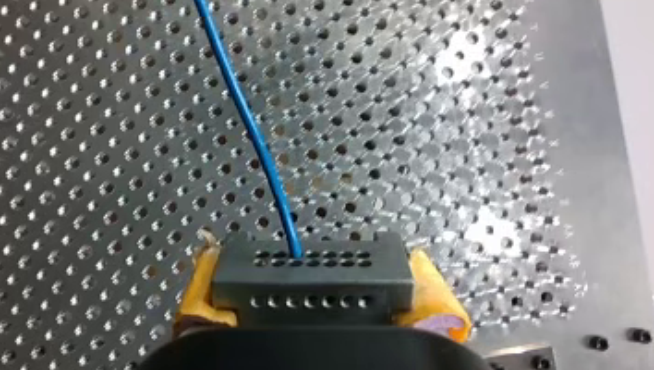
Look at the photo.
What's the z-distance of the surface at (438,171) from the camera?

The depth is 381 millimetres.

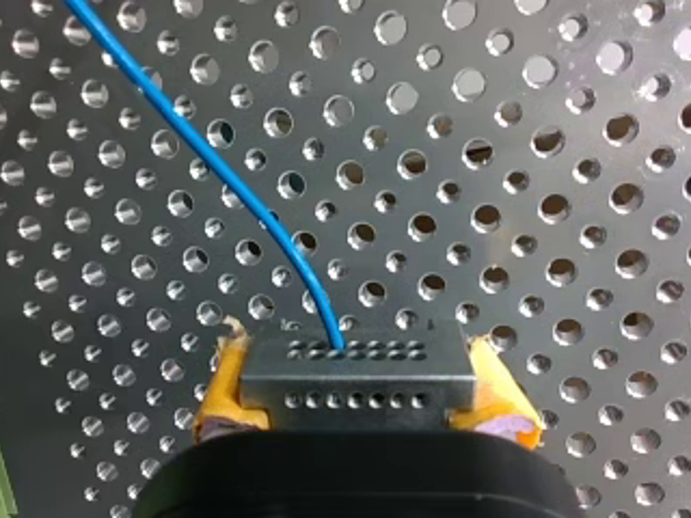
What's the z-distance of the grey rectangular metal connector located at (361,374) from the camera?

The depth is 112 millimetres.

